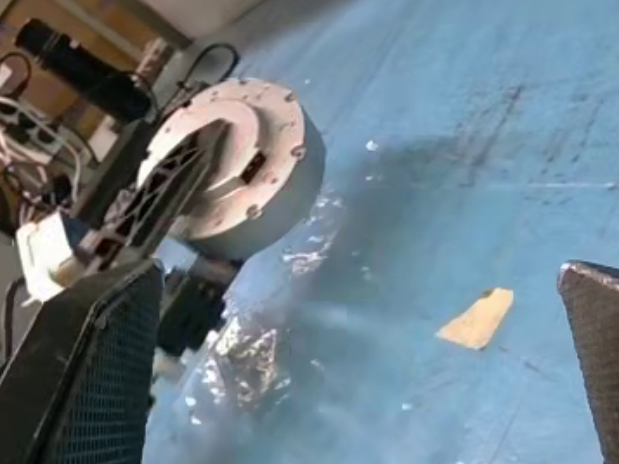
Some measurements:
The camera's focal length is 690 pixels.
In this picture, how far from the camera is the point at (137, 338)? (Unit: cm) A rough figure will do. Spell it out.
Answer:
Nine centimetres
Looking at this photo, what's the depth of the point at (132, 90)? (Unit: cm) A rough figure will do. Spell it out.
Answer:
One hundred centimetres
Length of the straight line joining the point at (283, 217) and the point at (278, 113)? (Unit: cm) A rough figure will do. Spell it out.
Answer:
Five centimetres
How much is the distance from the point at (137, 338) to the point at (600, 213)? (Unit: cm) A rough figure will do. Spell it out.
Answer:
Nineteen centimetres
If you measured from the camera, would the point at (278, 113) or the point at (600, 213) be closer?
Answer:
The point at (600, 213)
